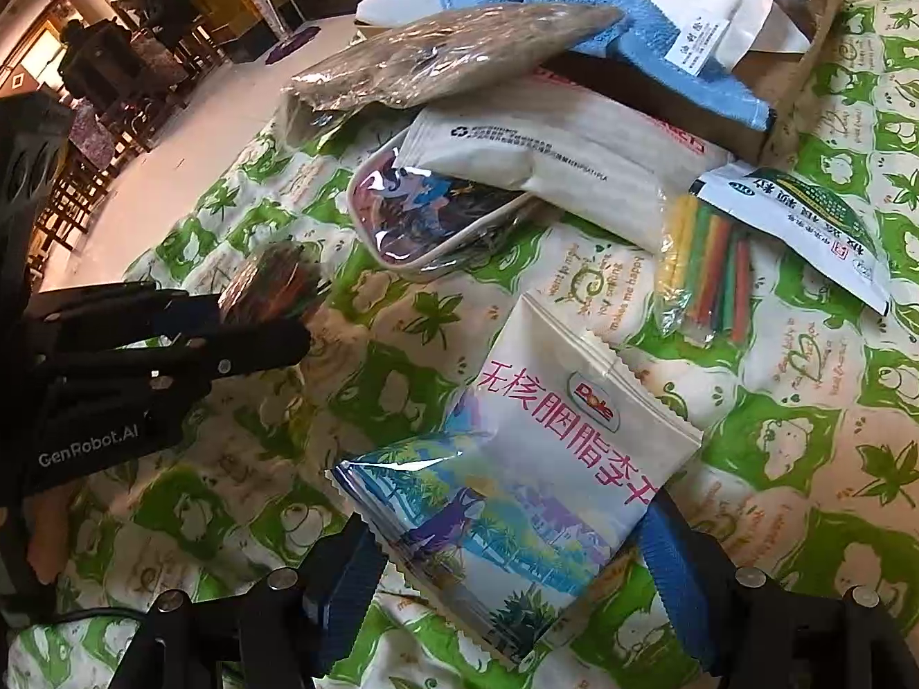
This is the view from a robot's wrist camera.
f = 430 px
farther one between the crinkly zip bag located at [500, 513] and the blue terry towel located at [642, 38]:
the blue terry towel
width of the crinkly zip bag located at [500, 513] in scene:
0.057 m
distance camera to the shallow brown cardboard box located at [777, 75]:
0.159 m
